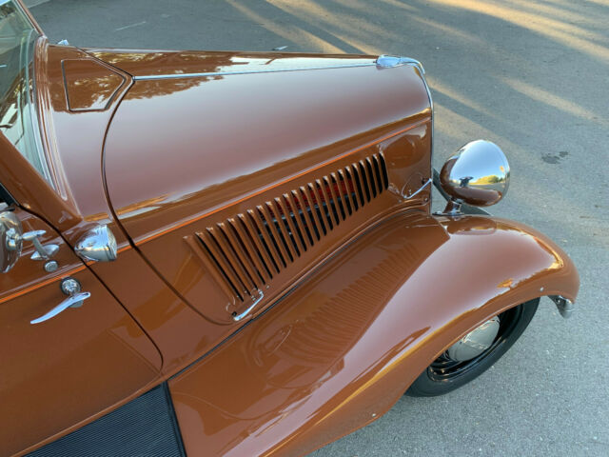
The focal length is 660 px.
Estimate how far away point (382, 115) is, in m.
2.19
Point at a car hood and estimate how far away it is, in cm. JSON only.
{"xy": [240, 127], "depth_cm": 196.5}
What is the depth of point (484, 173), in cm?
229.3
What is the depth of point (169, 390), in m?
1.89
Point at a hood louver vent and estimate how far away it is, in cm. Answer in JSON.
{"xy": [287, 226], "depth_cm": 202.4}
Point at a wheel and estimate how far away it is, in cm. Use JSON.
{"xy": [474, 352], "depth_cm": 232.6}
